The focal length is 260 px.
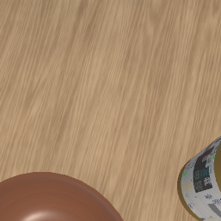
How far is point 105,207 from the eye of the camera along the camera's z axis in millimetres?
196

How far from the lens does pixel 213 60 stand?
282mm

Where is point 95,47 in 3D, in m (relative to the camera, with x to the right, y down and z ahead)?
(-0.018, -0.063, 0.292)

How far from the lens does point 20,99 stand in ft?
0.89

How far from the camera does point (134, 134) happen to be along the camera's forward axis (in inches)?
10.05

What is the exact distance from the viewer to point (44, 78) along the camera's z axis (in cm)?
28.1

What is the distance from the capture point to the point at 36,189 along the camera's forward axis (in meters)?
0.21

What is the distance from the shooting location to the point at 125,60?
0.28 metres

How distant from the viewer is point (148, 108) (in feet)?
0.87

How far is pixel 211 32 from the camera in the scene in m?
0.29
